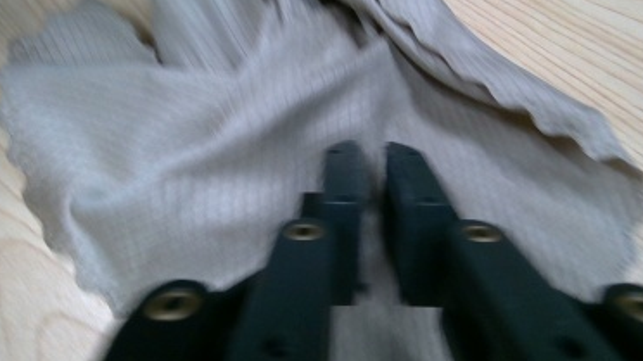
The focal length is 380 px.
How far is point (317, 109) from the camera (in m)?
0.116
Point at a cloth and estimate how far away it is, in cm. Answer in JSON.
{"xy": [317, 54], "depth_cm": 12.8}
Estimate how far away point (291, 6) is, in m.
0.135
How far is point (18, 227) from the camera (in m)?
0.115
